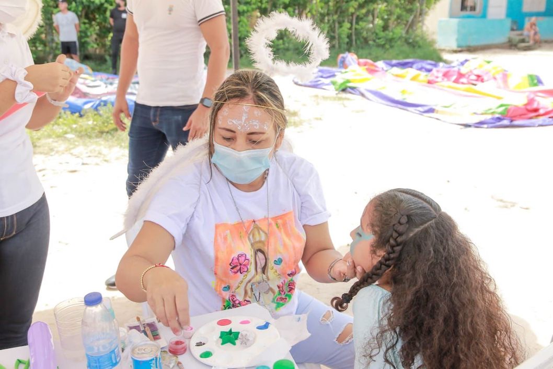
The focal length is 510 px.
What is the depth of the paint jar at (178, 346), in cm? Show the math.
Opposite edges: (167, 346), (187, 346)
True span across the line of sight ≈ 5.0 cm
Span in pixels = 187 - 167 = 20 px
Depth = focal length · true span / span in pixels = 510 · 5.0 / 20 = 127.5 cm
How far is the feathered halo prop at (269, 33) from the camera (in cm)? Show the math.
Opposite edges: (247, 46), (329, 46)
True span across the line of sight ≈ 34.6 cm
Span in pixels = 329 - 247 = 82 px
Depth = focal length · true span / span in pixels = 510 · 34.6 / 82 = 215.2 cm
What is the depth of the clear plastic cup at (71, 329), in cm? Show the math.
Opposite edges: (70, 298), (71, 360)
True span across the line of sight ≈ 15.6 cm
Span in pixels = √((71 - 70)² + (360 - 298)²) = 62 px
Depth = focal length · true span / span in pixels = 510 · 15.6 / 62 = 128.3 cm
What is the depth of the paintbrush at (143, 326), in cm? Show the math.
Opposite edges: (137, 316), (151, 339)
True span across the line of sight ≈ 7.6 cm
Span in pixels = √((151 - 137)² + (339 - 316)²) = 27 px
Depth = focal length · true span / span in pixels = 510 · 7.6 / 27 = 143.6 cm
